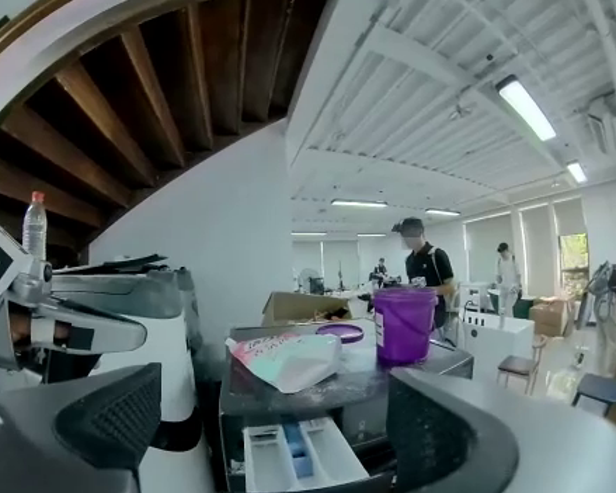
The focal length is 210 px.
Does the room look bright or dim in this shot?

Bright

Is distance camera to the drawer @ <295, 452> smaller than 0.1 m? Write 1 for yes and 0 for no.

0

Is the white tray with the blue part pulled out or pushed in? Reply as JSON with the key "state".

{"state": "pulled out"}

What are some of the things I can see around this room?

There is a purple bucket, a white and pink bag, a clear bottle with a red cap, a cardboard box, a wooden staircase, ceiling lights, a chair and a few people.

